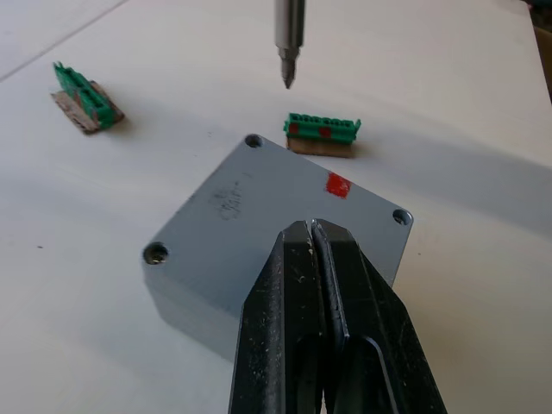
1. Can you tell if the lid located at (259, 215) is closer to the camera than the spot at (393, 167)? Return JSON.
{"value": true}
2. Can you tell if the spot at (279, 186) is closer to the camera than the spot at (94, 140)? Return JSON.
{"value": true}
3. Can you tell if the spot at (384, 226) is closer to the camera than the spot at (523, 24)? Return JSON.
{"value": true}
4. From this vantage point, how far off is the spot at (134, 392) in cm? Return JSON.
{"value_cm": 13.0}
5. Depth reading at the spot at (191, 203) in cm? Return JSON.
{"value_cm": 11.8}
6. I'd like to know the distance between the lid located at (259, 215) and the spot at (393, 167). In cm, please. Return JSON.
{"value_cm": 14.1}
